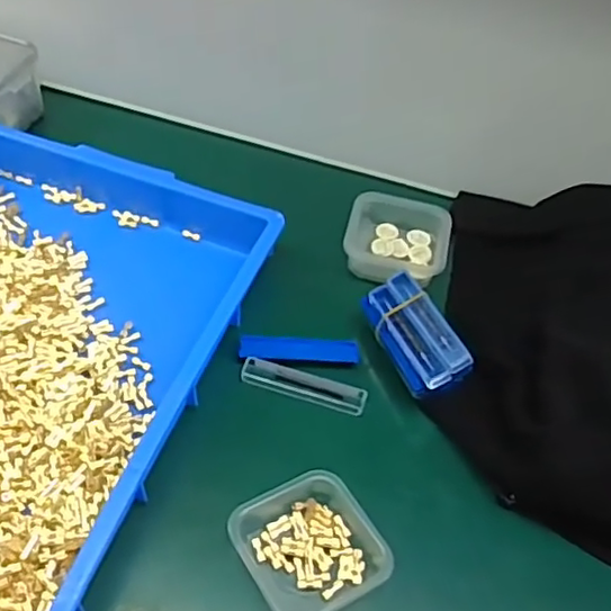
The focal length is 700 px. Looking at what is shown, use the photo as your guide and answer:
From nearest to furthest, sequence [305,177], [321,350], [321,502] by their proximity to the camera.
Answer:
[321,502] < [321,350] < [305,177]

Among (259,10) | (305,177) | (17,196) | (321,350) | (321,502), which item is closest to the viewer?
(321,502)

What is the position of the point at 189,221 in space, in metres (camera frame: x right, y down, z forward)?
(-0.100, -0.069, 0.597)

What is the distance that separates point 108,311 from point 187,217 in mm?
113

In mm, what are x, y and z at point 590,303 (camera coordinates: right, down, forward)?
(212, 2, 548)

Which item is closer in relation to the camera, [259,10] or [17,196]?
[17,196]

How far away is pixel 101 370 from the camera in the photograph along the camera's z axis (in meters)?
0.492

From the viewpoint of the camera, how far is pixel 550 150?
1.049 m

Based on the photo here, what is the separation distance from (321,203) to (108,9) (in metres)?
0.421

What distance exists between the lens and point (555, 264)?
576 millimetres

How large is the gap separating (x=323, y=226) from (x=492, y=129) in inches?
23.40

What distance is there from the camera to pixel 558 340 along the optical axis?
0.548 meters

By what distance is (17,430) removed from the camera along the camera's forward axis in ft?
1.468

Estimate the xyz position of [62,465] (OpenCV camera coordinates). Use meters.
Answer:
(-0.160, 0.105, 0.437)

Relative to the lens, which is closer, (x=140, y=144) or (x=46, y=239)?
(x=46, y=239)

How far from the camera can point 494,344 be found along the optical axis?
0.537 meters

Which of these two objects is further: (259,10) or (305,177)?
(259,10)

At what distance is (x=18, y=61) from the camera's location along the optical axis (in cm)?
64.1

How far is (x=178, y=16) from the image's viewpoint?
86.4 cm

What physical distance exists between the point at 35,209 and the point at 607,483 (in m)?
0.505

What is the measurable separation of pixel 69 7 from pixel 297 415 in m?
0.600

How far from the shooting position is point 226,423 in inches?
19.49

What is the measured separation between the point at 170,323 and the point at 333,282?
0.142 m
